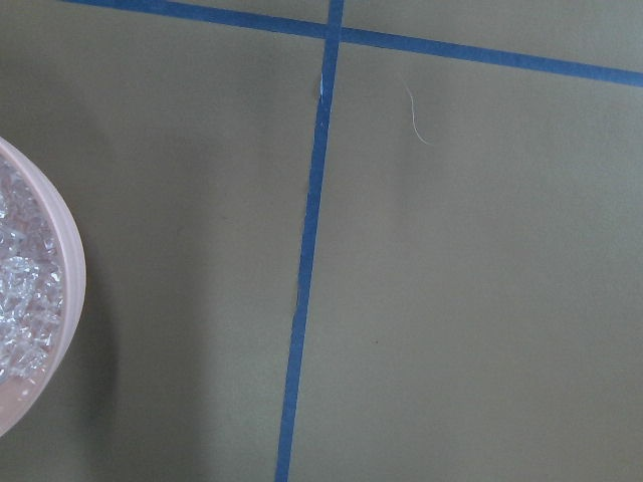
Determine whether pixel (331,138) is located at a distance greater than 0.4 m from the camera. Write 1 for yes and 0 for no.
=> 0
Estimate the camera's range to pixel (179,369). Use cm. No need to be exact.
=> 34 cm
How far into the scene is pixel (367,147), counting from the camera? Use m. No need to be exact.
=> 0.34 m
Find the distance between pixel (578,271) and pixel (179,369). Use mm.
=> 314 mm
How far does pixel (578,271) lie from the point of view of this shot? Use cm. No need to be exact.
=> 36 cm
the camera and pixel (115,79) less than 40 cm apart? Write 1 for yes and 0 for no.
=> 1
